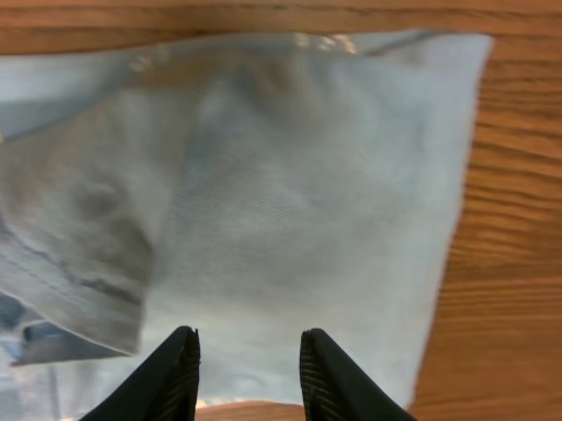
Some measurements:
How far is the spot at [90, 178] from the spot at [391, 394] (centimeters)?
~19.3 centimeters
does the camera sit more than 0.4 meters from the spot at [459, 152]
nope
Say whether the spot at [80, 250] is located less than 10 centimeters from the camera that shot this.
nope
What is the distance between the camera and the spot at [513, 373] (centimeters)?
~22.9 centimeters
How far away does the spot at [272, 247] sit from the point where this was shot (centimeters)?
~16.3 centimeters
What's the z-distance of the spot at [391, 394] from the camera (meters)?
~0.217 meters
